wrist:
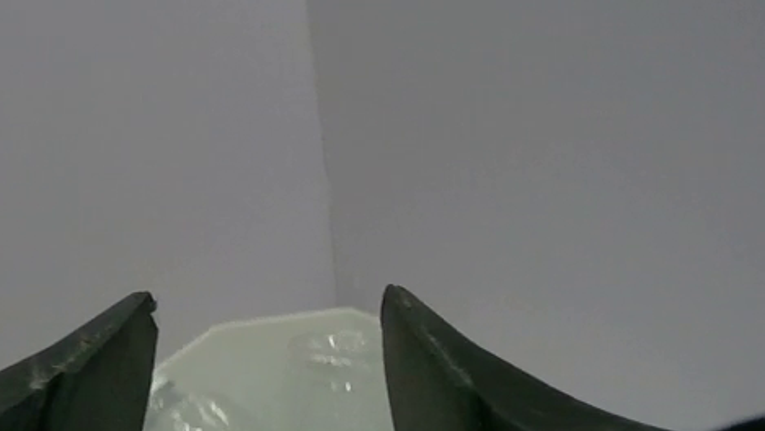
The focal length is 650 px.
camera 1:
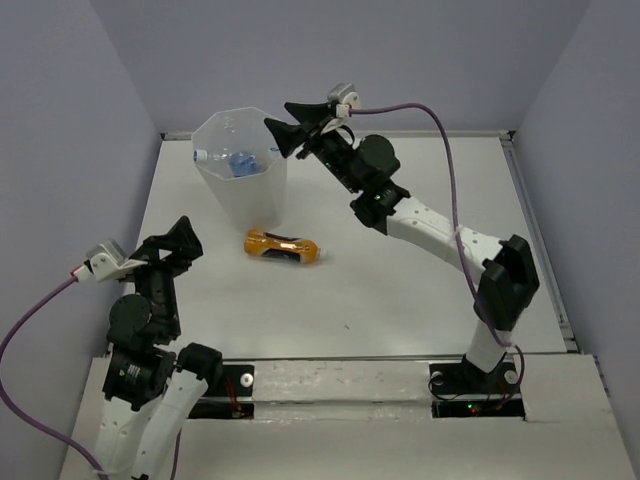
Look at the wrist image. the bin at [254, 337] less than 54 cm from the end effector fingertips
Yes.

